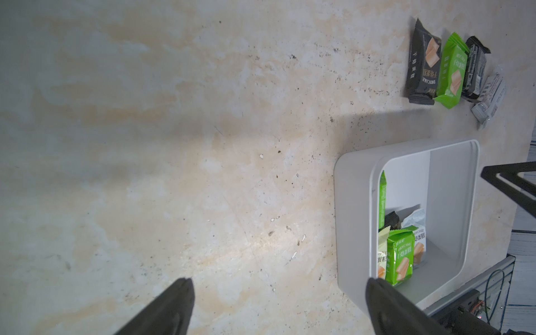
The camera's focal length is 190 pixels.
How far in front of the end effector tip, along its axis, is the dark packet located at <391, 218>? Give it in mm. Digits only.
=> 140
Left or right of the claw is the dark packet located at <391, 218>?
=> right
